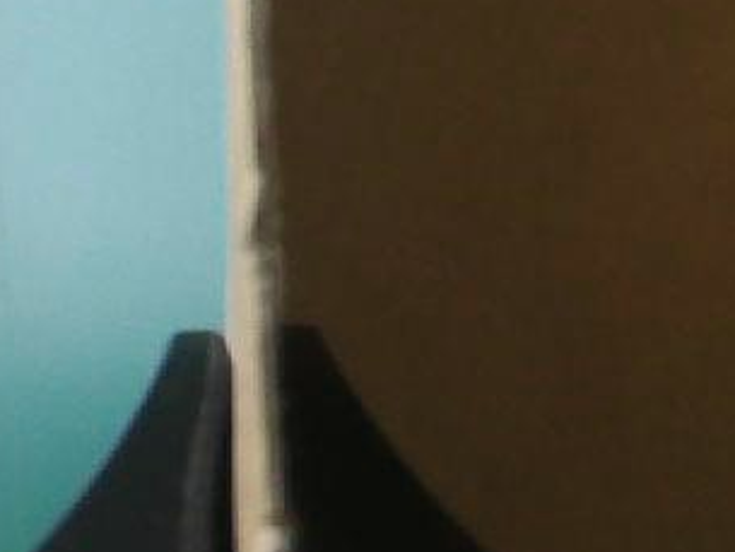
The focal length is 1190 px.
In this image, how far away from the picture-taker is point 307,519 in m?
0.085

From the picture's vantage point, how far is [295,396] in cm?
10.2

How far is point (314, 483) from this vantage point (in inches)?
3.52

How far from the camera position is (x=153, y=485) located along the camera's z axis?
0.088 meters

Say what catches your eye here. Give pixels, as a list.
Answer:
- box (584, 66)

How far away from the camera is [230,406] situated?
0.102 m

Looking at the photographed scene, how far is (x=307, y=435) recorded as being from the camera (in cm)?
9.6

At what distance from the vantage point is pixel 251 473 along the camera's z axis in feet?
0.350

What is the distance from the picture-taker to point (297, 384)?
0.341 feet
